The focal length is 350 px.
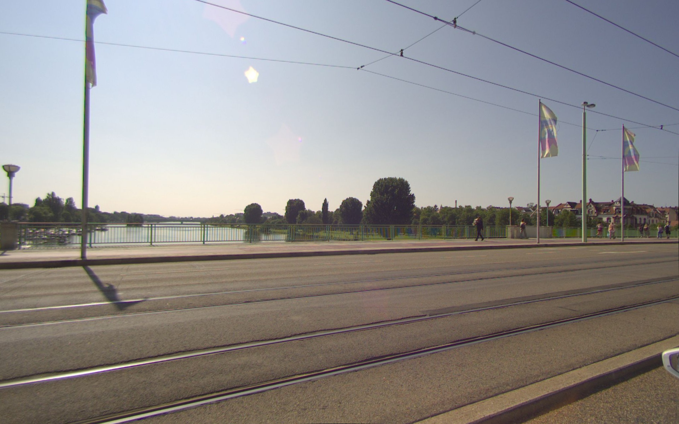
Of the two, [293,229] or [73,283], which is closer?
[73,283]

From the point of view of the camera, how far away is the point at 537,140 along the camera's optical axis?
24985mm

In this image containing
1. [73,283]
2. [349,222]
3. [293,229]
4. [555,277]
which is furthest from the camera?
[349,222]

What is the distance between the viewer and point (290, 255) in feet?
49.0

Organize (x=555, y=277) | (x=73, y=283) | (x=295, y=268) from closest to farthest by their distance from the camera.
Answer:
(x=73, y=283), (x=555, y=277), (x=295, y=268)

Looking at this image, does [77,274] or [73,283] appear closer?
[73,283]

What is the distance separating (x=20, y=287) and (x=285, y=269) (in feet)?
19.1

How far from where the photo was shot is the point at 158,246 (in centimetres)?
1572

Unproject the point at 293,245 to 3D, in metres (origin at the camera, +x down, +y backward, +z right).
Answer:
(1.49, -17.20, -2.40)

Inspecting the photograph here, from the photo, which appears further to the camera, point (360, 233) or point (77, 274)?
point (360, 233)

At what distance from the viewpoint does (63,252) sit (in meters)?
12.9

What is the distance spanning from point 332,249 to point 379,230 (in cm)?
829

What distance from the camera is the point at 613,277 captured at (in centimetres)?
855

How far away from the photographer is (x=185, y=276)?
8.79 meters

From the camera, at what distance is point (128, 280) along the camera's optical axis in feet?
27.0

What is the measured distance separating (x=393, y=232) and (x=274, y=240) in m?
8.89

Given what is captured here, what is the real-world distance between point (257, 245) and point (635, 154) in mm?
32510

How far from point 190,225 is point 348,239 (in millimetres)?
9102

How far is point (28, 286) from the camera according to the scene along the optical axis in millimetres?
7225

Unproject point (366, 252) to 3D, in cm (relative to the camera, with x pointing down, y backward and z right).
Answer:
(172, -1641, 114)

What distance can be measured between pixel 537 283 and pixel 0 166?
805 inches

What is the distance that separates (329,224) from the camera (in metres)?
22.3

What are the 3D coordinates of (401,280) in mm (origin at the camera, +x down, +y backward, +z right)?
(1452, -7954, 1358)
